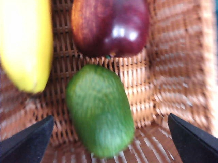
**Question:** Tell me whether the wicker basket at pixel 177,68 is left or right of the end effector.
**Answer:** Right.

**Question:** What two moves in the plane at right angles to the fingers would put the TCP in line with the avocado at pixel 100,110?
**Answer:** 0.9 cm left and 0.9 cm up.

**Question:** In the gripper frame, what's the up/down move from the current aim to the wicker basket at pixel 177,68?
**Answer:** 3.1 cm up.

